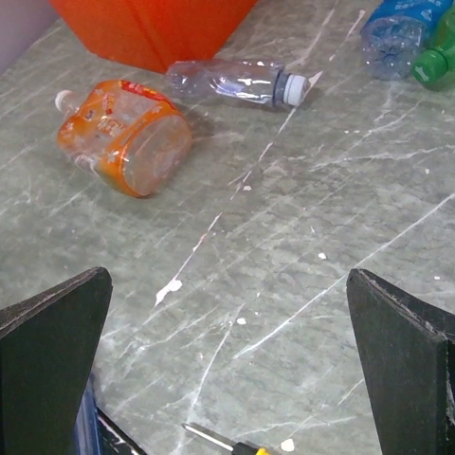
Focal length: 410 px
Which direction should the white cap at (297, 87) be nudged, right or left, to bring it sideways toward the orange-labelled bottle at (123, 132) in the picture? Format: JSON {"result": "left"}
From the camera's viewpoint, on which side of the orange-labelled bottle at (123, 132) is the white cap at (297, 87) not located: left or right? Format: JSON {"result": "left"}
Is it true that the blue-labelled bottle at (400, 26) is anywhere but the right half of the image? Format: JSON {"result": "no"}
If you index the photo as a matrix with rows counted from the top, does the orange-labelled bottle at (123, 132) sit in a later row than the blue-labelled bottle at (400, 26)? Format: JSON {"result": "yes"}
